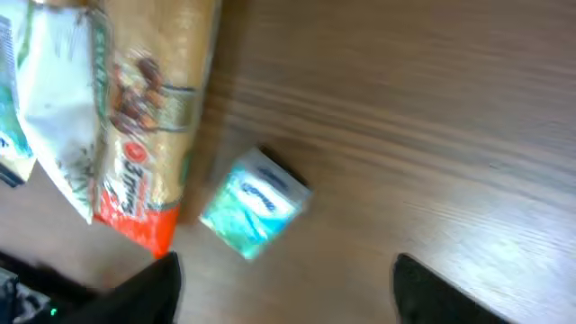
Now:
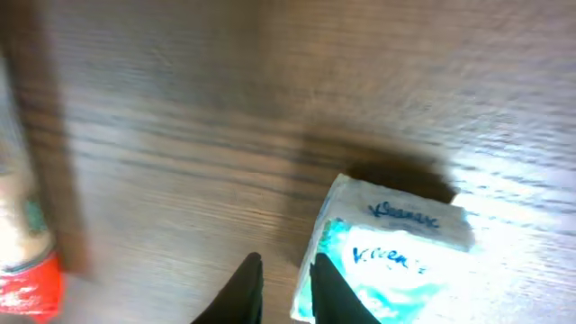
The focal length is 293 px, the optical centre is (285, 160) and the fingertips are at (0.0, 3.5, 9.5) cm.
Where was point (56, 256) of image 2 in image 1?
[179, 208]
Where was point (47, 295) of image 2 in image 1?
[161, 240]
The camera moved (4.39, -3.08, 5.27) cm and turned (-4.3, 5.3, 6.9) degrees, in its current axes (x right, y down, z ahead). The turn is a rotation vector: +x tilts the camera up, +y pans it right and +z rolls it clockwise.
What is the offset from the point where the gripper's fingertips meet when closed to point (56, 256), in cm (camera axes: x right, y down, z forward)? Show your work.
Match in image 1: (179, 208)
Lens distortion: small
With the camera's turn undone = (179, 208) rotated by (4.3, -5.3, -6.9) degrees = (154, 201)
Shift in x = 154 − 56 = 98 px
Pixels from centre = 154 − 285 = -131 px
Depth = (focal length × move right − pixels from centre × move ahead) / shift = (293 × 4.39 − (-131) × 5.27) / 98 = (1286.27 − (-690.37)) / 98 = 1976.64 / 98 = 20.2 cm
Right of the camera ≈ -16.0 cm
Down from the camera ≈ 6.7 cm
Offset = (right, down, depth) − fingertips = (-16.0, 6.7, 20.2) − (0.0, 3.5, 9.5) = (-16.0, 3.2, 10.7) cm
Between the fingers? no
